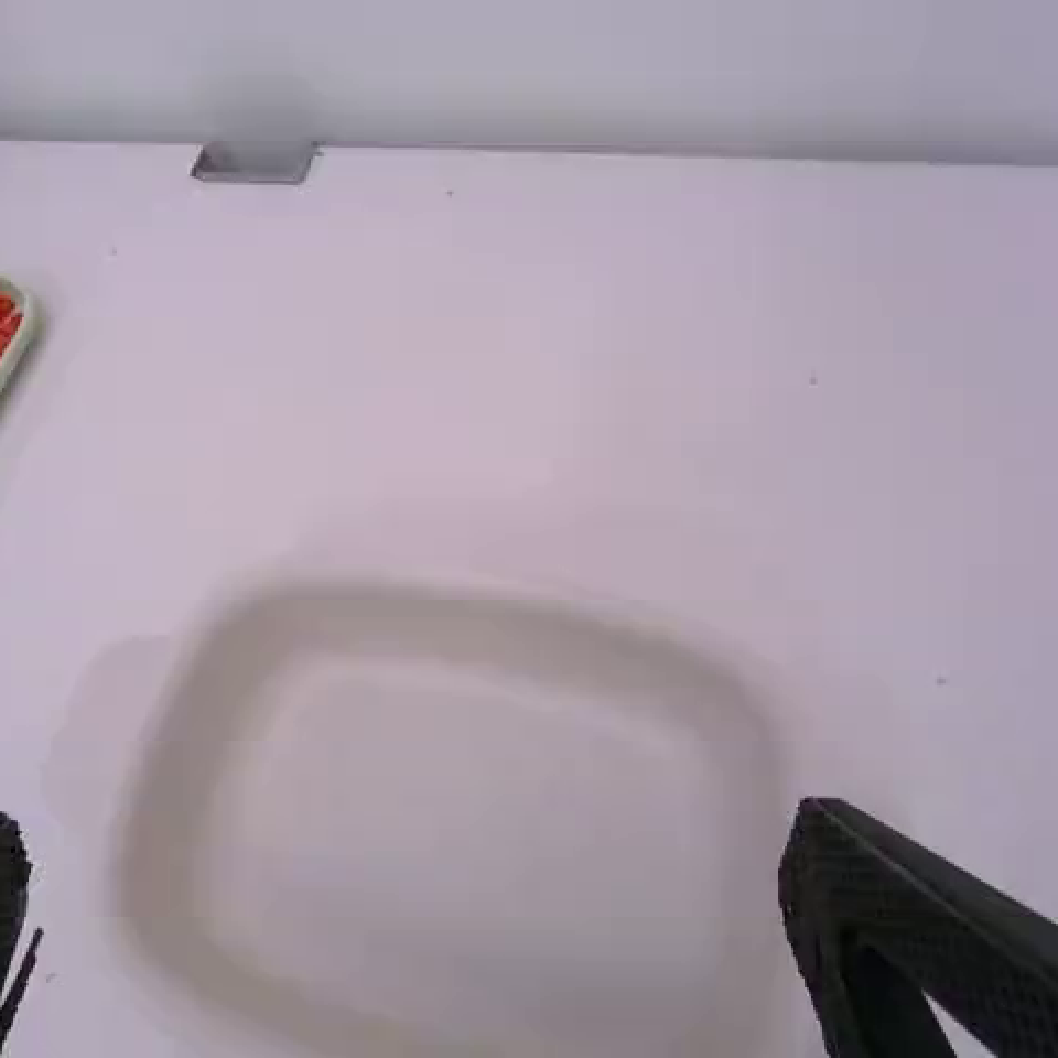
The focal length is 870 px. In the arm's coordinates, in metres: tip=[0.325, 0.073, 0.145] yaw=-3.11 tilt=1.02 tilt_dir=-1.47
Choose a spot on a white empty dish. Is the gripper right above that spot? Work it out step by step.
White empty dish: pixel (446, 816)
Spot straight below the gripper: (484, 992)
Error right in the picture ≈ -0.009 m
Error up in the picture ≈ 0.049 m
Picture right, in the arm's axes = (cos(yaw), sin(yaw)) = (cos(-3.11), sin(-3.11)) = (-1.000, -0.032)
Picture up, in the arm's axes = (-sin(yaw), cos(yaw)) = (0.032, -1.000)
Move = error right · picture right + error up · picture up = -0.009 · (-1.000, -0.032) + 0.049 · (0.032, -1.000) = (0.011, -0.049) m
New position = tip + move = (0.325, 0.073) + (0.011, -0.049) = (0.336, 0.024) m
Distance to move = √(0.011² + (-0.049)²) = 0.050 m
Lined up (within 0.02 m)? 0.050 ≥ 0.02, so no
